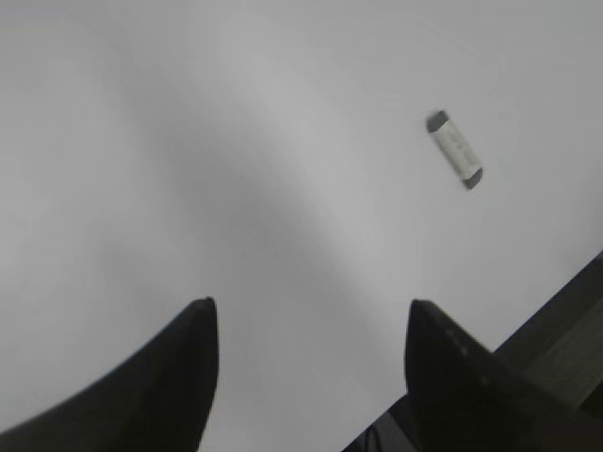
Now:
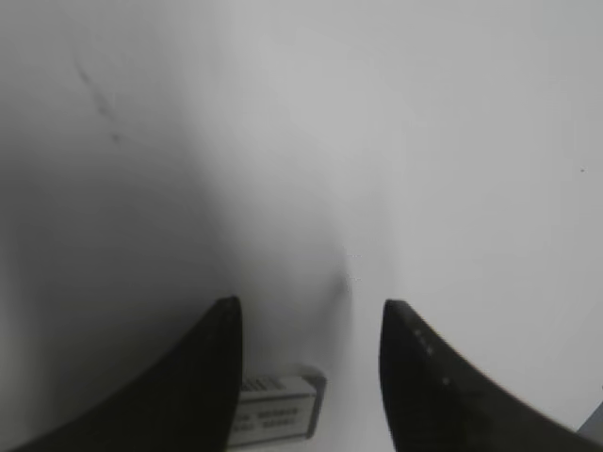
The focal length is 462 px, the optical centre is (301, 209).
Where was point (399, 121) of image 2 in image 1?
[484, 34]
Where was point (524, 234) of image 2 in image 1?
[575, 72]
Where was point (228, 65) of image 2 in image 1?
[416, 34]
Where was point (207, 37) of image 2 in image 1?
[408, 27]
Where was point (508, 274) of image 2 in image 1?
[571, 94]
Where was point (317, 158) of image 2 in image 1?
[454, 57]
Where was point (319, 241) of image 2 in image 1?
[464, 89]
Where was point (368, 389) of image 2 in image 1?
[505, 152]
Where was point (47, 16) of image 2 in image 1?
[369, 36]
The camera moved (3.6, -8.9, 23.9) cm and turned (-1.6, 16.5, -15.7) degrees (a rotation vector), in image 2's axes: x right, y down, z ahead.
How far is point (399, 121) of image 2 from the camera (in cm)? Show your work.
In image 1: (484, 34)
Lens distortion: small
Without the rotation = (484, 34) rotated by (1.6, -16.5, 15.7) degrees = (383, 69)
Shift in y = 69 - 121 = -52 px
Pixels from centre = 69 - 209 = -140 px
Depth = (focal length * move down - pixels from centre * move ahead) / shift = (462 * (-8.9) - (-140) * 23.9) / (-52) = (-4111.8 - (-3346)) / (-52) = -765.8 / (-52) = 14.7 cm
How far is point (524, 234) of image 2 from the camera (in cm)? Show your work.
In image 1: (575, 72)
Lens distortion: small
Without the rotation = (575, 72) rotated by (1.6, -16.5, 15.7) degrees = (444, 129)
Shift in y = 129 - 234 = -105 px
Pixels from centre = 129 - 209 = -80 px
Depth = (focal length * move down - pixels from centre * move ahead) / shift = (462 * (-8.9) - (-80) * 23.9) / (-105) = (-4111.8 - (-1912)) / (-105) = -2199.8 / (-105) = 21.0 cm
